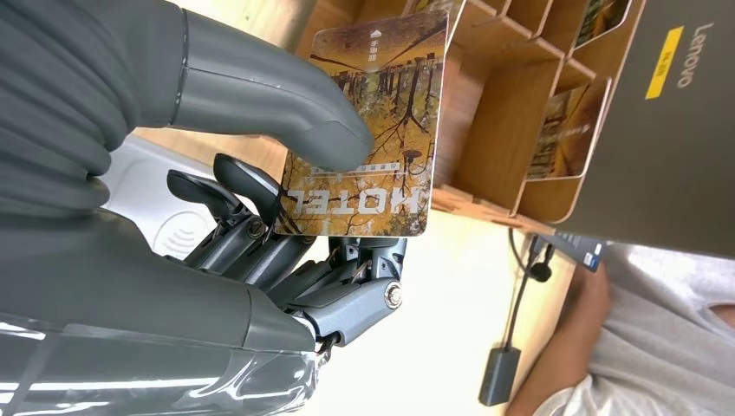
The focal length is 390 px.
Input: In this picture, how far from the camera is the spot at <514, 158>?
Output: around 21.5 centimetres
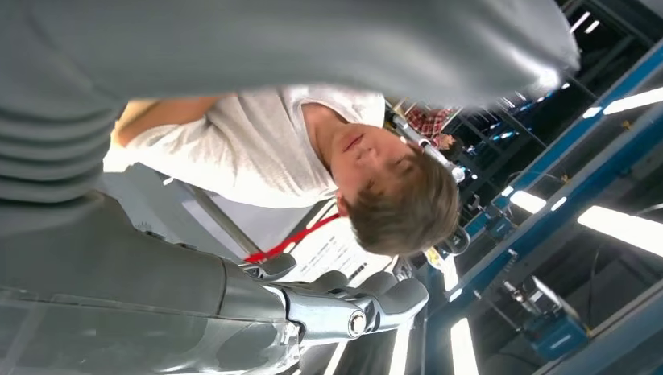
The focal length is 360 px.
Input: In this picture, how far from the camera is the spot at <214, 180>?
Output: around 62.2 centimetres
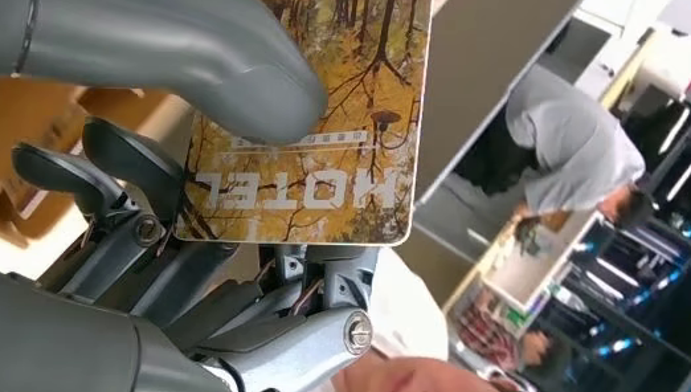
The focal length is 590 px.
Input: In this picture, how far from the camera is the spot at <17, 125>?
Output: around 27.6 centimetres
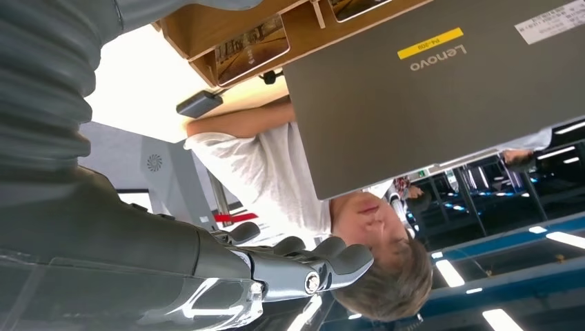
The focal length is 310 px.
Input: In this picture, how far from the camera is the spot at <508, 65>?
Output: around 31.5 centimetres
